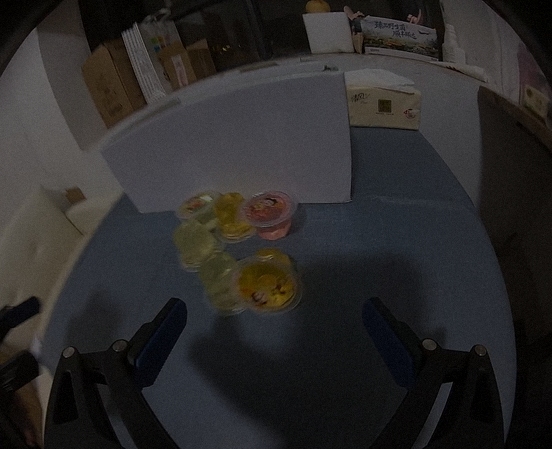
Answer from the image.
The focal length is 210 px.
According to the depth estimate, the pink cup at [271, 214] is 16.1 centimetres from the camera.
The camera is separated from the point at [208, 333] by 13.9 centimetres.
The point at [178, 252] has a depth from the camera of 20.1 centimetres.
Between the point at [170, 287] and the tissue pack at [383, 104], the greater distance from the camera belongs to the tissue pack at [383, 104].
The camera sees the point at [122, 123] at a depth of 49.0 centimetres.
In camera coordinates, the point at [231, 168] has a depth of 19.0 centimetres.
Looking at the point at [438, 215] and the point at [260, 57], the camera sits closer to the point at [438, 215].
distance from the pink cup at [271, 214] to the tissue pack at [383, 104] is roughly 28.1 centimetres
